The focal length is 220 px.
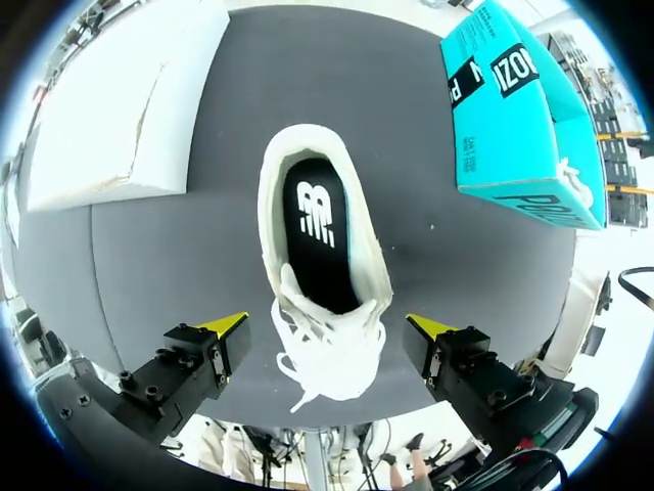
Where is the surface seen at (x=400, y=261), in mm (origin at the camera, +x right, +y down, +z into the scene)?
(85, 24, 249)

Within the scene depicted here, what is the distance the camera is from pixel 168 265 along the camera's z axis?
21.3cm

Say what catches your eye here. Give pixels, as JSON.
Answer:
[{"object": "shoe", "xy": [322, 297]}]

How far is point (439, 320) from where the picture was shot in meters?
0.270

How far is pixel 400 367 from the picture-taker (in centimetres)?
27.2

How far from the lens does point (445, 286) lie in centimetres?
26.3

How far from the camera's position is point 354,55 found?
20.7 cm

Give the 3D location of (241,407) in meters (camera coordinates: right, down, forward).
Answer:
(-0.140, 0.266, 0.250)

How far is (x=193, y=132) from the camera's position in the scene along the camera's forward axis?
197 millimetres

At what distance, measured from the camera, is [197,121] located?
195mm

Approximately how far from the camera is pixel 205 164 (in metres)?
0.205

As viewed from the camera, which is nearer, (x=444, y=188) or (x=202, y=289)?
(x=202, y=289)

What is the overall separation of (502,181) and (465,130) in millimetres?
96

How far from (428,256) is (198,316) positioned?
11.84 inches

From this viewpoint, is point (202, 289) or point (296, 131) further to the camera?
point (202, 289)

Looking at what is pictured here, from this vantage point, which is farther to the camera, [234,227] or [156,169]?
[234,227]

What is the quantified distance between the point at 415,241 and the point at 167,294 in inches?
12.67

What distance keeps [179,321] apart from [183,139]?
0.225m
